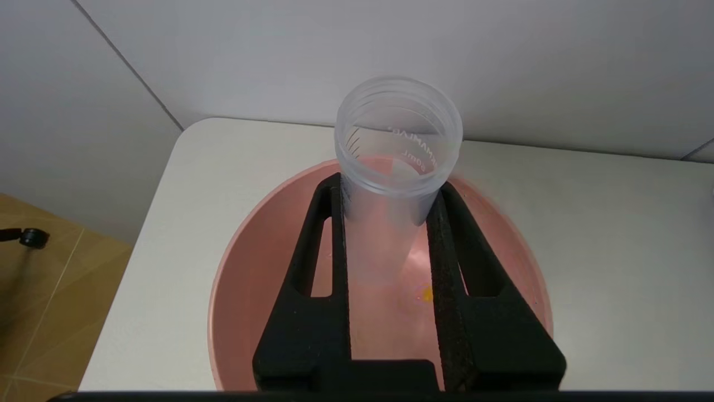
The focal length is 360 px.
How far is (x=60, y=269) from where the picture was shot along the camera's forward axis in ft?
3.491

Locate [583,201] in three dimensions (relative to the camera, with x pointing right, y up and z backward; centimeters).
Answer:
(16.2, -0.2, -25.1)

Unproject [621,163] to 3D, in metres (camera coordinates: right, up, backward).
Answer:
(0.196, 0.026, -0.261)

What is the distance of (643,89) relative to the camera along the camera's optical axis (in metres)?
0.208

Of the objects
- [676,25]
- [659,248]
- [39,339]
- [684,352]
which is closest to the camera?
[676,25]

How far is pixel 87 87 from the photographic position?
279 mm

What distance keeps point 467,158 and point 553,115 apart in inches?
2.47

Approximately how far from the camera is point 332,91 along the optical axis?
0.808 feet

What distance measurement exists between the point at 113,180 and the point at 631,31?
0.531 meters

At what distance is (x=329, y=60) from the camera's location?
220mm

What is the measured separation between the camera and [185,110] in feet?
0.951

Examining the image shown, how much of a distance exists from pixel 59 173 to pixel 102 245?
2.458 ft

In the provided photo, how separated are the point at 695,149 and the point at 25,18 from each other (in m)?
0.450

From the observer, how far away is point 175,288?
0.241 meters

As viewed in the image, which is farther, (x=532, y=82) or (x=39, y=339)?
(x=39, y=339)

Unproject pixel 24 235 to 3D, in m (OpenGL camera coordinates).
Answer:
(-0.980, -0.110, -1.061)

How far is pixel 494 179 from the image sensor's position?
261mm

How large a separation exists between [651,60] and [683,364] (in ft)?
0.572

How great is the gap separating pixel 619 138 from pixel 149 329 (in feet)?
1.133

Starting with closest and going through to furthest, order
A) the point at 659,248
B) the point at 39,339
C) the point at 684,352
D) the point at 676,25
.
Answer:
the point at 676,25
the point at 684,352
the point at 659,248
the point at 39,339

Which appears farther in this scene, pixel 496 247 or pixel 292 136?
pixel 292 136

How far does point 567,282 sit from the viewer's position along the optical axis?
230mm

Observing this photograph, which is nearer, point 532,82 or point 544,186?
point 532,82
